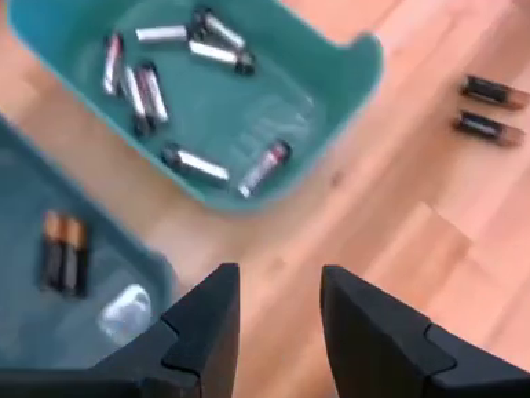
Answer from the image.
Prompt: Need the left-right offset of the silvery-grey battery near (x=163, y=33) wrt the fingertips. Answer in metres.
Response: left: 0.069 metres

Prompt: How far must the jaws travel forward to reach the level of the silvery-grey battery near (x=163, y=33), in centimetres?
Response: 25.6 centimetres

